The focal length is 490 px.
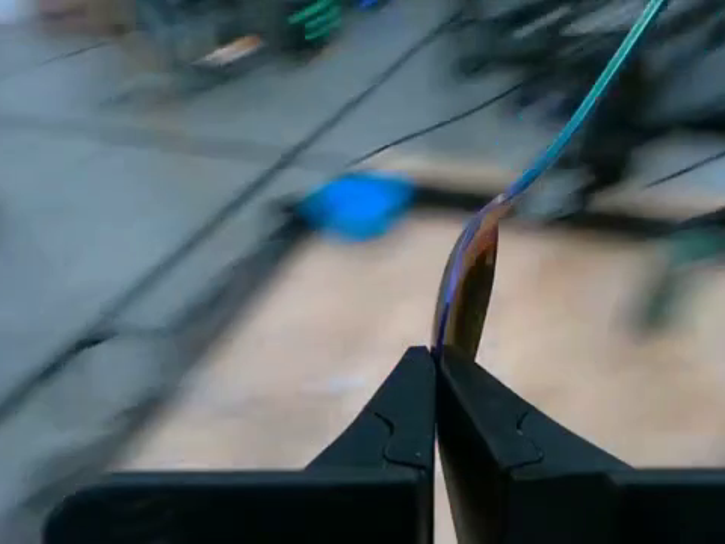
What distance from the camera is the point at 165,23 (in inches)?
138.75

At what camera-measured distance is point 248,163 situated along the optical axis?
9.222ft

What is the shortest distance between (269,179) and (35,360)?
1.381m

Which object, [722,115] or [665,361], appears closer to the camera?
[665,361]

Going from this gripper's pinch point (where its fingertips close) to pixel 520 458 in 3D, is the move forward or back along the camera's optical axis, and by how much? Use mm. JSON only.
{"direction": "back", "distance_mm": 50}

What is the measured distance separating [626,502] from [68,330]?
211.7 centimetres

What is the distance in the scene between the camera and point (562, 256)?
619 mm

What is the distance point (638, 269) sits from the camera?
0.590 m

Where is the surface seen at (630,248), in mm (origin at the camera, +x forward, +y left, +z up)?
(624, -350, 31)

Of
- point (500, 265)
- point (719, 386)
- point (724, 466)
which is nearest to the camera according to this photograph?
point (724, 466)

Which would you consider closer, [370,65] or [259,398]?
[259,398]

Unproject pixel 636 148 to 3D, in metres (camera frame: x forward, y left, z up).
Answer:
(0.601, -0.346, 0.155)

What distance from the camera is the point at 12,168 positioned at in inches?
115.38

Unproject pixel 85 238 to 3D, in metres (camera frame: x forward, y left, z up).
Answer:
(2.317, 1.287, 0.158)

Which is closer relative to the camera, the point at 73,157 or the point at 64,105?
the point at 73,157

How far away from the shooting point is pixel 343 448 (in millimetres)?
63

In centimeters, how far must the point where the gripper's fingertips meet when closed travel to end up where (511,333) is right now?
44.0

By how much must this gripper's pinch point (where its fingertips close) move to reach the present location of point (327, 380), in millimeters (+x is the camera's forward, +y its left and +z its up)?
(377, 49, -87)

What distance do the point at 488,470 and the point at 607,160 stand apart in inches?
25.93

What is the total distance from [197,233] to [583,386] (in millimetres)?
2084

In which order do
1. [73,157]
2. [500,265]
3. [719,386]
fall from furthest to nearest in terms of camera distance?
[73,157] > [500,265] > [719,386]

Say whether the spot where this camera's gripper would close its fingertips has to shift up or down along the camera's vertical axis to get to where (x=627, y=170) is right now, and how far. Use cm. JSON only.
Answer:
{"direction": "up", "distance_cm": 15.3}

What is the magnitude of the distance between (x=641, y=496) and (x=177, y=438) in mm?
468

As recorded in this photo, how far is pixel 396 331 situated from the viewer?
533 mm

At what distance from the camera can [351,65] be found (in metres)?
4.131

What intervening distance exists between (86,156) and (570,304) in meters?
3.202

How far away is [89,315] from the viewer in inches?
74.47
